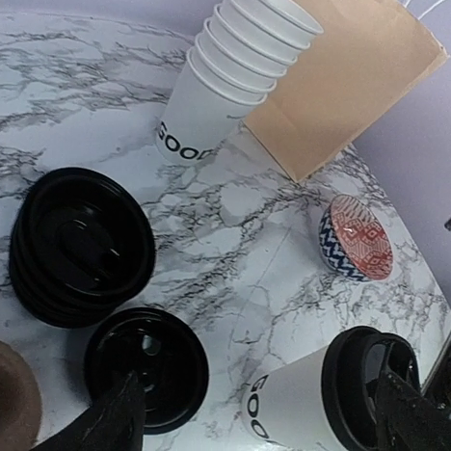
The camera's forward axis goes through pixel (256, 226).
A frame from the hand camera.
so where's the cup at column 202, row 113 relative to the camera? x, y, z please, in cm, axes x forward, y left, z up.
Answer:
(28.1, 4.9, 10.3)
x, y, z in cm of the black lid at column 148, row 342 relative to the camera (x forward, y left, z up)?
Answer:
(22.0, 7.9, -8.6)
